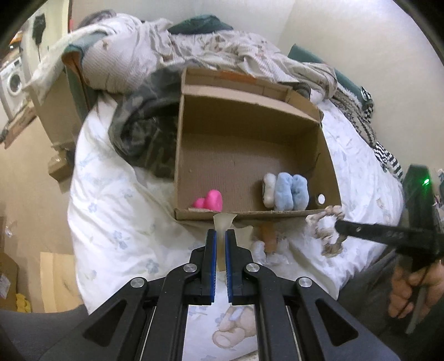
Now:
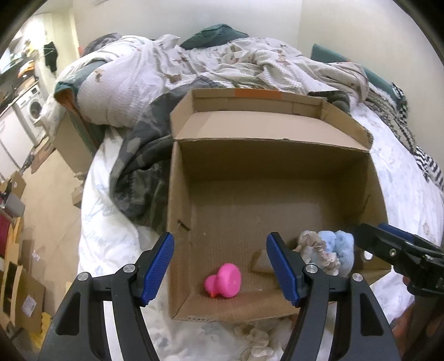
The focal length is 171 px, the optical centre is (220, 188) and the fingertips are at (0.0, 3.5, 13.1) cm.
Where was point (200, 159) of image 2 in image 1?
[195, 112]
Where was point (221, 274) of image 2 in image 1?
[210, 196]
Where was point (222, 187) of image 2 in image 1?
[205, 139]
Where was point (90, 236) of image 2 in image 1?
[85, 178]
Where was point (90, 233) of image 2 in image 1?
[84, 176]
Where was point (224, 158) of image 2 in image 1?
[212, 113]
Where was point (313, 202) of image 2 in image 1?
[275, 157]
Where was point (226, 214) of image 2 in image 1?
[208, 158]
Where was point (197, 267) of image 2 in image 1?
[185, 193]
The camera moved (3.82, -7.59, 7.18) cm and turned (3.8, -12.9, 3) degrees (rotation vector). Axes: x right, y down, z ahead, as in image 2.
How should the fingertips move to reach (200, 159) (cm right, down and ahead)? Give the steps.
In image 1: (195, 112)
Lens distortion: too large to triangulate
Depth ≈ 21.2 cm
Right of the camera = (x − centre x) × depth ÷ focal length = (200 − 220) × 21.2 ÷ 171 = -2.5 cm
Down from the camera = (y − centre y) × depth ÷ focal length = (159 − 188) × 21.2 ÷ 171 = -3.6 cm
From the fingertips = (right, down, depth) − fingertips = (-2.5, -3.6, 21.2) − (0.0, 3.5, 13.1) = (-2.5, -7.1, 8.1) cm
Between the fingers? no
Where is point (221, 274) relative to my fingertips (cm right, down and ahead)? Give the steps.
In image 1: (210, 196)
Lens distortion: too large to triangulate
Depth ≈ 18.5 cm
Right of the camera ≈ 0.2 cm
Down from the camera ≈ 10.2 cm
From the fingertips = (right, down, depth) − fingertips = (0.2, 10.2, 18.5) − (0.0, 3.5, 13.1) = (0.2, 6.7, 5.4) cm
Between the fingers? no
